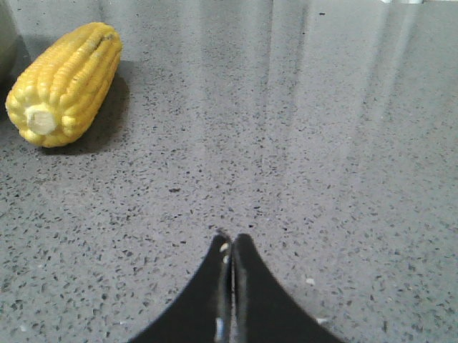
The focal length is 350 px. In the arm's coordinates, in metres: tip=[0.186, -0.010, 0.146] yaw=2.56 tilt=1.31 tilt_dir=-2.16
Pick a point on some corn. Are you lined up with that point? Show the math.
Corn: at (65, 81)
Spot straight below the gripper: (234, 320)
Error right in the picture ≈ -0.096 m
Error up in the picture ≈ 0.120 m
Picture right, in the arm's axes = (cos(yaw), sin(yaw)) = (cos(2.56), sin(2.56)) = (-0.836, 0.549)
Picture up, in the arm's axes = (-sin(yaw), cos(yaw)) = (-0.549, -0.836)
Move = error right × picture right + error up × picture up = -0.096 × (-0.836, 0.549) + 0.120 × (-0.549, -0.836) = (0.014, -0.153) m
Goal = tip + move = (0.186, -0.010) + (0.014, -0.153) = (0.200, -0.163) m
Length of the move = √(0.014² + (-0.153)²) = 0.154 m
Lined up (within 0.02 m)? 0.154 ≥ 0.02, so no
